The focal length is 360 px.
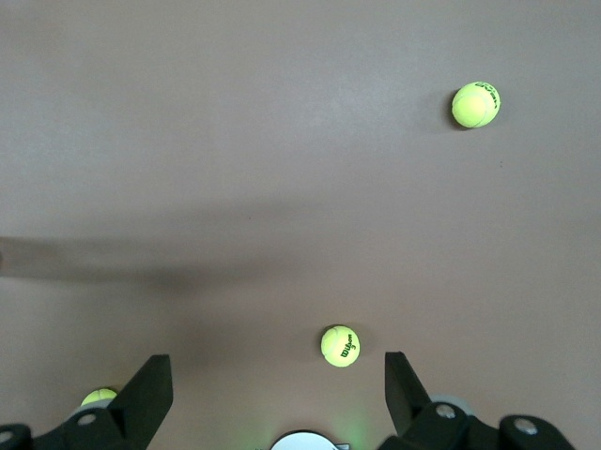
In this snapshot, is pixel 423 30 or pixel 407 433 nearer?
pixel 407 433

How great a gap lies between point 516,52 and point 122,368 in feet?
2.881

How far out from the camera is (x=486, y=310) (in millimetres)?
658

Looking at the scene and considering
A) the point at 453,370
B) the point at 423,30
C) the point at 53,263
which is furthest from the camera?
the point at 453,370

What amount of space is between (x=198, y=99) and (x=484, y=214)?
51.3 centimetres

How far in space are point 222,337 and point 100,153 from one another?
385mm

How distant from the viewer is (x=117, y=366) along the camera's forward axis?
685 millimetres

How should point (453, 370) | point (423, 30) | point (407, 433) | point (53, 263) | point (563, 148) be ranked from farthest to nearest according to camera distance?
point (453, 370) > point (53, 263) > point (563, 148) > point (423, 30) > point (407, 433)

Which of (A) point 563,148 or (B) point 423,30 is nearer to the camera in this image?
(B) point 423,30

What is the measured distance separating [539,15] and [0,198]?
924mm

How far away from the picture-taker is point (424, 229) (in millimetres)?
626

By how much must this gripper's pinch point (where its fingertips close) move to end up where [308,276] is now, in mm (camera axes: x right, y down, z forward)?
(21, 28, 481)

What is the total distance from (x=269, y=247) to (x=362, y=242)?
0.162 m

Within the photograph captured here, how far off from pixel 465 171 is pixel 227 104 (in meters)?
0.406

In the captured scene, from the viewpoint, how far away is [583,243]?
0.630 m

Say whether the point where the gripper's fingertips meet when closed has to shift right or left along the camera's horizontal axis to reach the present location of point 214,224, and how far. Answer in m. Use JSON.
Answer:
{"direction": "left", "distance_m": 0.141}

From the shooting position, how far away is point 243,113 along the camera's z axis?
0.585m

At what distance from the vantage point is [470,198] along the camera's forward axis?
0.613 m

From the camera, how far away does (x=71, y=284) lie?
25.60 inches

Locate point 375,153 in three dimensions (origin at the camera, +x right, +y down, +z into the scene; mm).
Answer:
(119, -121, 598)

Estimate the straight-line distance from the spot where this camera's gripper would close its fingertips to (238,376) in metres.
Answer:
0.583

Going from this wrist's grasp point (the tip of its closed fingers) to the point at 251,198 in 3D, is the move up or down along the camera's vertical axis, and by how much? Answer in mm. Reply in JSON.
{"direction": "up", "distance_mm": 108}

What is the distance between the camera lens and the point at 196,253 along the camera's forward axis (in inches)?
25.08

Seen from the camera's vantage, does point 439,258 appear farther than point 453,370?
No

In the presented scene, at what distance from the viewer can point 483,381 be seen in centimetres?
69.0

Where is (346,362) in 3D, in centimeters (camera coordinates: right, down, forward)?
(7.6, 23.2, 61.8)

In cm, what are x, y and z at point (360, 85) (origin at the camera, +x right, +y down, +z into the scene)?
(9.1, -22.4, 57.5)
